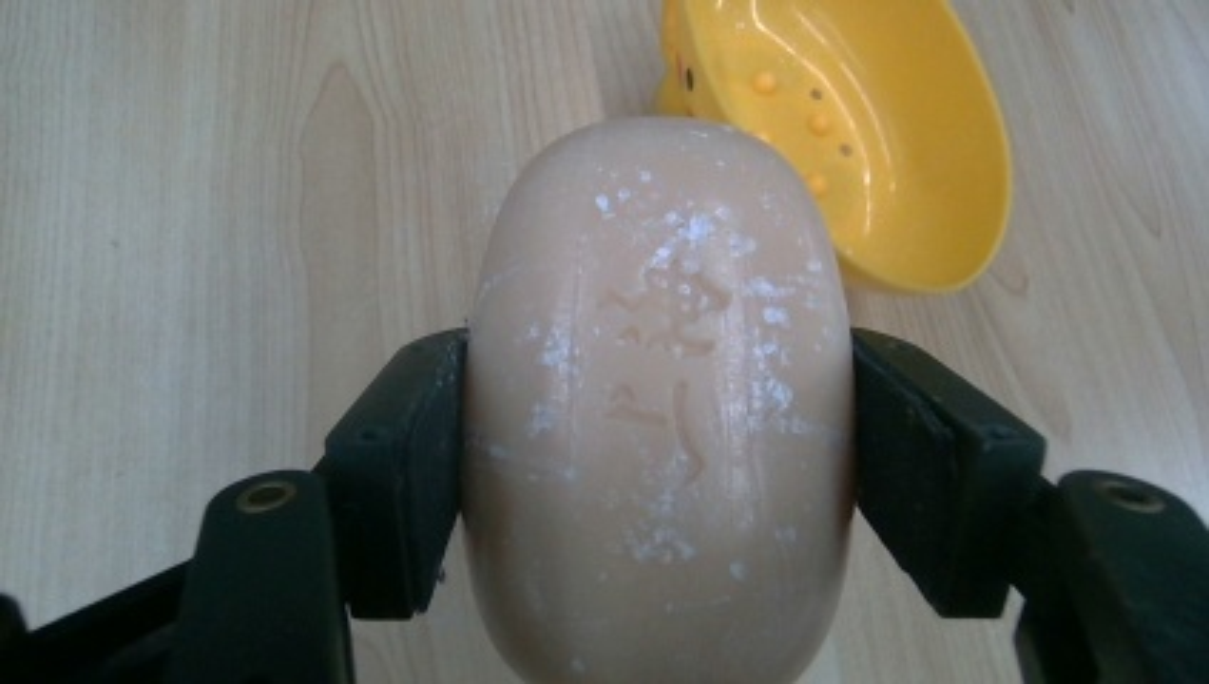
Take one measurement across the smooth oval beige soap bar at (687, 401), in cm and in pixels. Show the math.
True size ≈ 4.8 cm
Edges: (469, 401), (851, 401)
Apparent size = 851 − 469 = 382 px
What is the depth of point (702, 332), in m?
0.072
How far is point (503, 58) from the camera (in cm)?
21.0
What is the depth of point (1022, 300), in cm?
21.3
